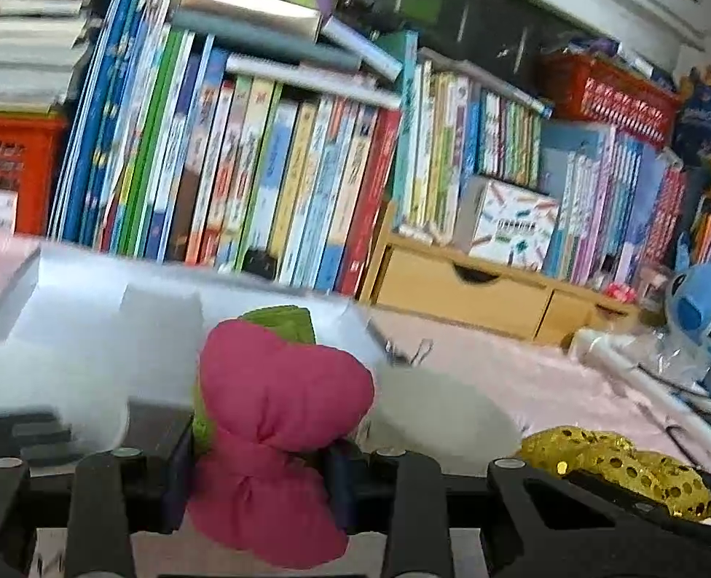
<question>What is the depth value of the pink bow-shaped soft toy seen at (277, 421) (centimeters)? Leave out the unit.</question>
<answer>11.8</answer>
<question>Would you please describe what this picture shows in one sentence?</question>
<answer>A black gripper holds a soft pink item above a desk, with a white tray, a shiny gold item and rows of books behind it.</answer>
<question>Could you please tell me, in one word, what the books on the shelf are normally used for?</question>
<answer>Reading</answer>
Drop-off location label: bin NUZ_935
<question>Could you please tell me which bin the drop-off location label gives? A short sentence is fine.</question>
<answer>The label gives bin NUZ_935.</answer>
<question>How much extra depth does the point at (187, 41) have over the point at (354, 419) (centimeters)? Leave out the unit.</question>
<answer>39.0</answer>
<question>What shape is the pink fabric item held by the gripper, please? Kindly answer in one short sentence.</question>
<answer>It is shaped like a bow, with two wide ends and a pinched middle.</answer>
